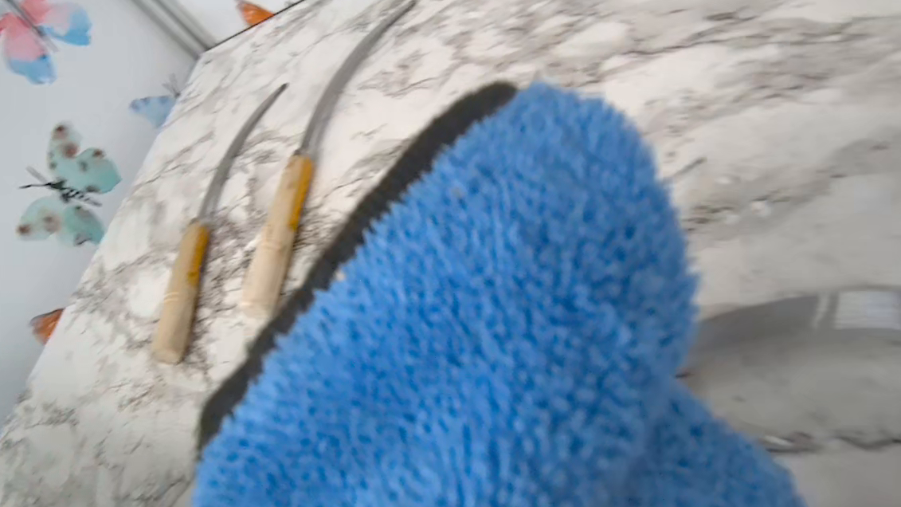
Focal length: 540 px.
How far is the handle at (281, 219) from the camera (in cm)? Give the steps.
Physical size ≈ 12.6 cm
Edge pixels: (254, 316), (299, 155)
Apparent size = √((299 - 254)² + (316 - 155)²) = 167 px
Depth = focal length × physical size / apparent size = 540 × 12.6 / 167 = 40.7 cm
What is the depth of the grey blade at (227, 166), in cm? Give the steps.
Physical size ≈ 14.5 cm
Edge pixels: (197, 220), (270, 94)
Apparent size = √((270 - 197)² + (220 - 94)²) = 146 px
Depth = focal length × physical size / apparent size = 540 × 14.5 / 146 = 53.6 cm
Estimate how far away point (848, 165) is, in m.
0.201
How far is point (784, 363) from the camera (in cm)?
18.6
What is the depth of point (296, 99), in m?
0.511
